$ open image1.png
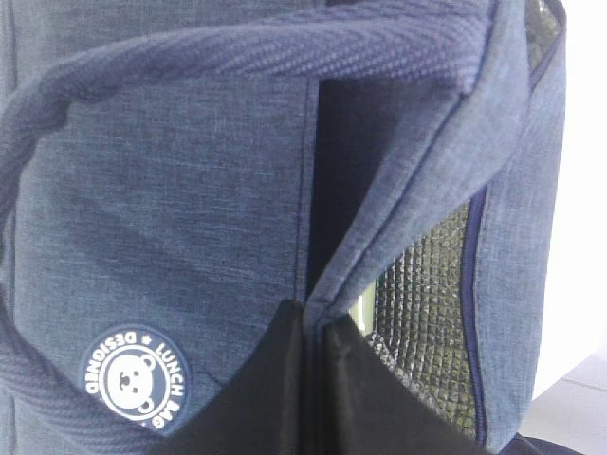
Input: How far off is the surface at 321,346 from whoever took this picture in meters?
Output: approximately 0.102m
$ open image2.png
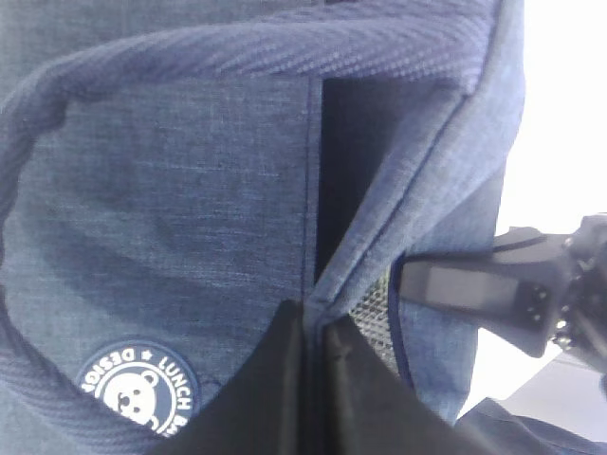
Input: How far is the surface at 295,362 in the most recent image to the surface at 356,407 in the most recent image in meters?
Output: approximately 0.020m
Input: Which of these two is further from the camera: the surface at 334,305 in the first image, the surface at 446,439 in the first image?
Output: the surface at 334,305 in the first image
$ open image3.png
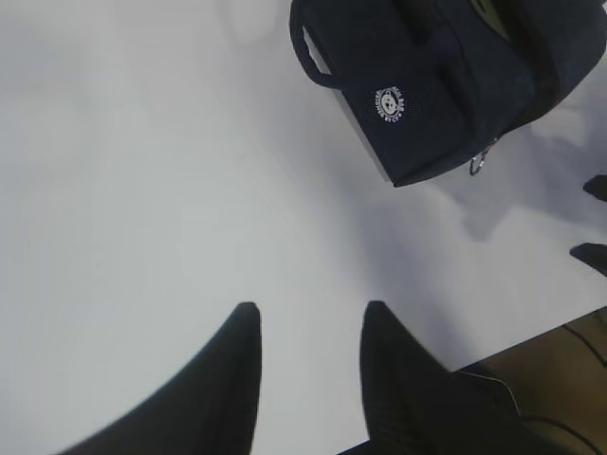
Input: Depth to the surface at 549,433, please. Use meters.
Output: approximately 0.515m
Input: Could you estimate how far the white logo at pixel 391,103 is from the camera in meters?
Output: approximately 0.421m
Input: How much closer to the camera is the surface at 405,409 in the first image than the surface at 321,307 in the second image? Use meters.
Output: 0.031m
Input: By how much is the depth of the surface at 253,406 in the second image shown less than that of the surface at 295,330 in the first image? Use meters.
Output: 0.028m
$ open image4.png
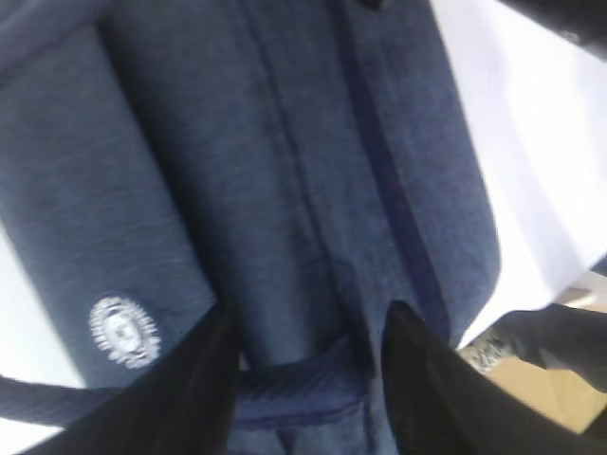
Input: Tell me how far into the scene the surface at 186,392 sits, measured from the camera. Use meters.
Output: approximately 0.079m
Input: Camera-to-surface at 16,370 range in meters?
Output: approximately 0.275m
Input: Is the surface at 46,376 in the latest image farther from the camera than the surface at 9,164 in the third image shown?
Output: no
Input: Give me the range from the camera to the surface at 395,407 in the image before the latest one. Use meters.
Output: approximately 0.086m
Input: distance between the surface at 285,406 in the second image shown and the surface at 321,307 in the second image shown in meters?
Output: approximately 0.032m
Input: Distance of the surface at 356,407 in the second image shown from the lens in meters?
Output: approximately 0.074m
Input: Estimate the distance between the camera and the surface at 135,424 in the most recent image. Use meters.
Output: approximately 0.069m
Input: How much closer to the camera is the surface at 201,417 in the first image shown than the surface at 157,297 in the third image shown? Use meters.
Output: 0.370m
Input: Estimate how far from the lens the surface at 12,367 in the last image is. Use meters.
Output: approximately 0.274m
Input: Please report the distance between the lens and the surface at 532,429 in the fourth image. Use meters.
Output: approximately 0.068m
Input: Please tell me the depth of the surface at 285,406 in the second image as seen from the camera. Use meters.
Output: approximately 0.075m
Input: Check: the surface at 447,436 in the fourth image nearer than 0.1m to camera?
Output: yes
